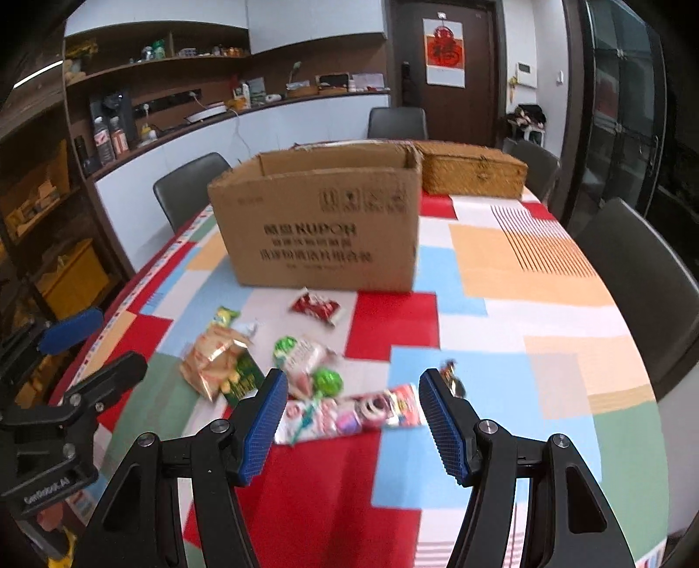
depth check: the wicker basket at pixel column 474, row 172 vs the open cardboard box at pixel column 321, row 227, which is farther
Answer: the wicker basket
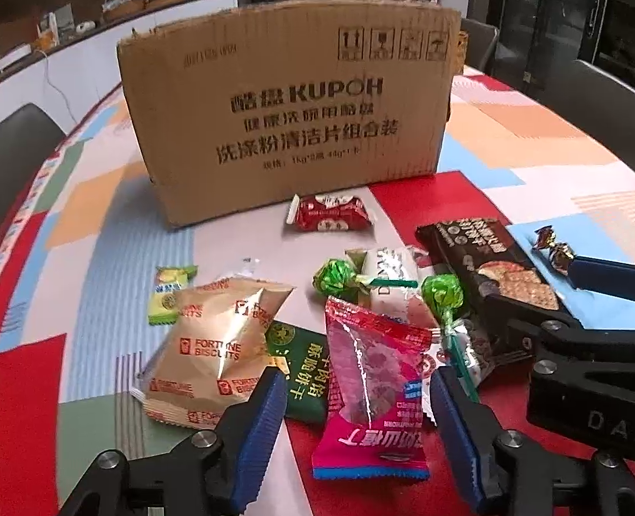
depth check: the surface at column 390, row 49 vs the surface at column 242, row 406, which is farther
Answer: the surface at column 390, row 49
